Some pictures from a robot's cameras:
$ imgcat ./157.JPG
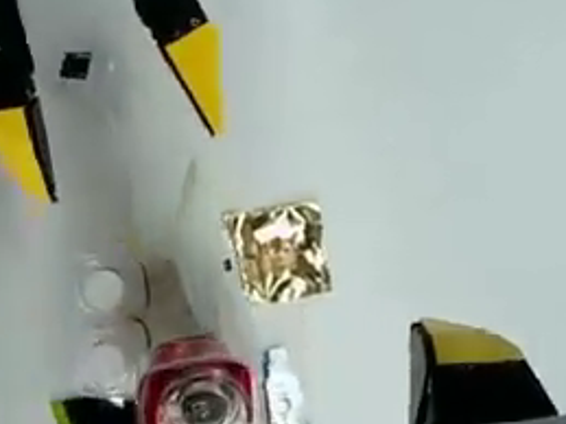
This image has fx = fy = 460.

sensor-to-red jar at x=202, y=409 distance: 12.8 centimeters
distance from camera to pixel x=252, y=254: 30.1 centimeters
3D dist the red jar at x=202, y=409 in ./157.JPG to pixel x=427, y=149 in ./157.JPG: 26.9 centimeters
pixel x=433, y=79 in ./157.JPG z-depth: 34.9 centimeters
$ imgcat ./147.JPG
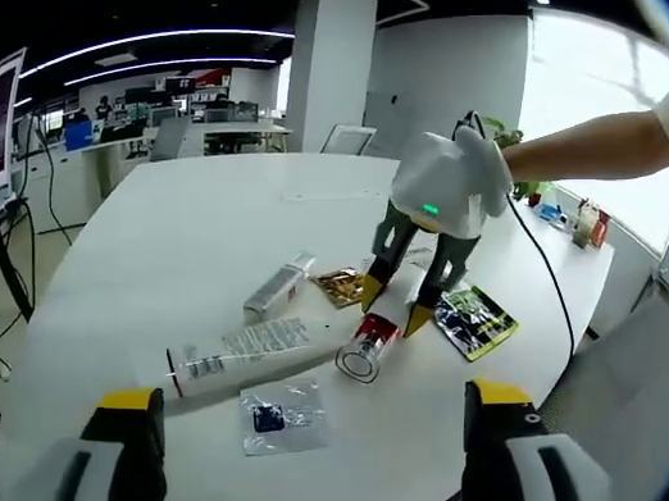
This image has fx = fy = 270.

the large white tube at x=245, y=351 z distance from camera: 20.1 centimeters
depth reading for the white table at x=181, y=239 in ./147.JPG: 38.6 centimeters
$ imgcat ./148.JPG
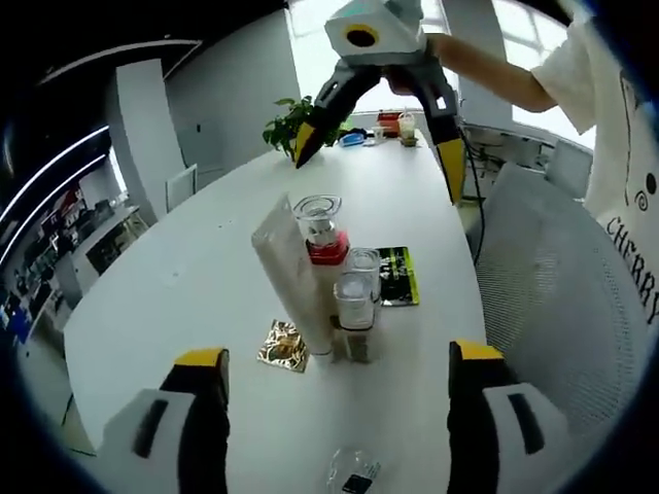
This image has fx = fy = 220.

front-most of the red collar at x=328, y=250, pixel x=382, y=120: The red collar at x=328, y=250
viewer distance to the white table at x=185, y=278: 39.5 centimeters
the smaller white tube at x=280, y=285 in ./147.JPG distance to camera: 27.8 centimeters
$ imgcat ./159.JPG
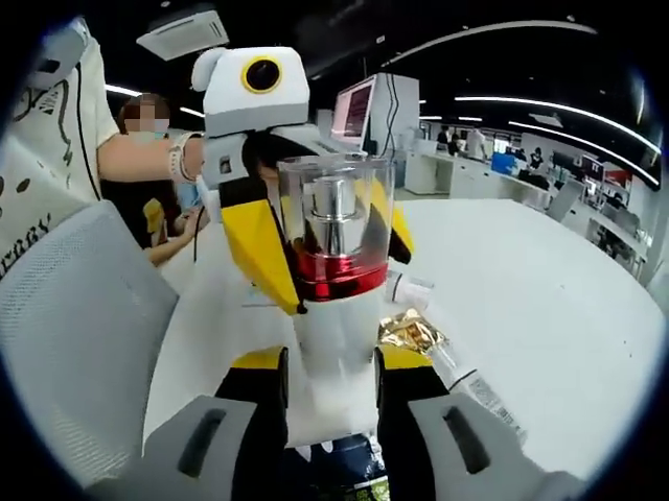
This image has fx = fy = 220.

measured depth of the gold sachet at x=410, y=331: 20.2 centimeters
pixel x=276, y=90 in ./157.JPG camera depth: 32.1 centimeters
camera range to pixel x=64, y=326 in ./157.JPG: 27.0 centimeters
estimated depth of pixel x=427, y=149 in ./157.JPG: 33.9 centimeters
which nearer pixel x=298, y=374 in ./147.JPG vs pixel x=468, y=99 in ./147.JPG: Pixel x=298, y=374 in ./147.JPG
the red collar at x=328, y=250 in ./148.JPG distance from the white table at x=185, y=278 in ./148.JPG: 39.2 centimeters
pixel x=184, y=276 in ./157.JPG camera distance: 29.1 centimeters
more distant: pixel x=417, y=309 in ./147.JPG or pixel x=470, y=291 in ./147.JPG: Pixel x=470, y=291 in ./147.JPG
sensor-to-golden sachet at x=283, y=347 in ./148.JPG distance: 24.8 centimeters
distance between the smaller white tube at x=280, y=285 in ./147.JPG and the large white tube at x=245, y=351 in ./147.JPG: 9.1 centimeters
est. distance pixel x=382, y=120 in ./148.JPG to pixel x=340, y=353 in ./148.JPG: 146.8 centimeters
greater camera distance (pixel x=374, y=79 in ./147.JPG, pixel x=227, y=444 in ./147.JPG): Pixel x=374, y=79 in ./147.JPG
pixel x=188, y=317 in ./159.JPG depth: 22.0 centimeters
